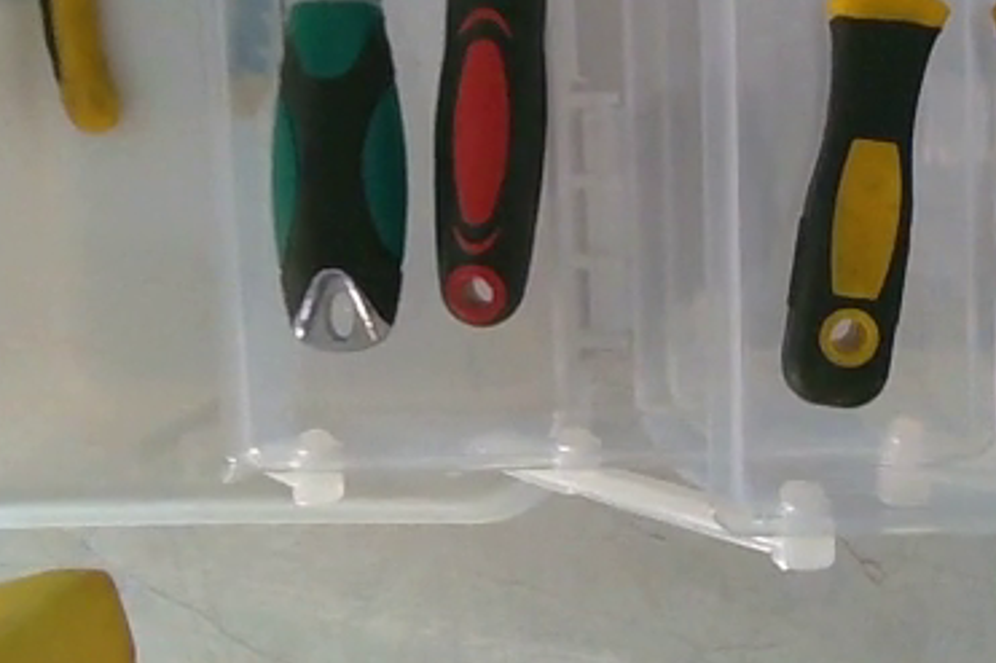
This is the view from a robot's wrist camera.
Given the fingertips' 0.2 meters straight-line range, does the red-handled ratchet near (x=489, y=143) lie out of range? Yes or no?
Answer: no
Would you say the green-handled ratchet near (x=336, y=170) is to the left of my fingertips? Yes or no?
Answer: yes
